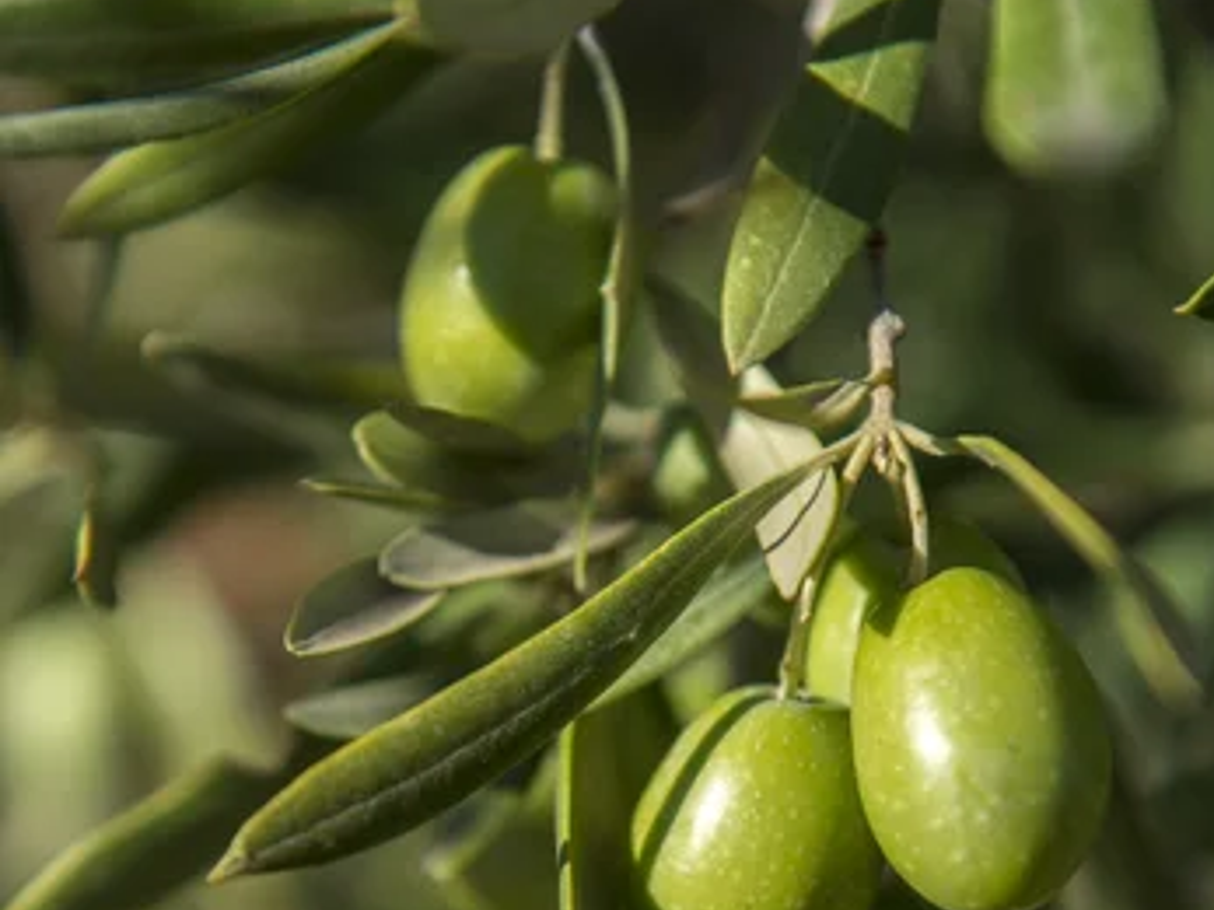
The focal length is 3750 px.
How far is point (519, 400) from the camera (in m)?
0.267
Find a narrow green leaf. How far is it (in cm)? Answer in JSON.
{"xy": [491, 708], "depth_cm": 23.6}
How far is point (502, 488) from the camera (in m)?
0.274
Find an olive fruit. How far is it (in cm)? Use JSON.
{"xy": [977, 743], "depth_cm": 23.1}
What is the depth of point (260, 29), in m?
0.260
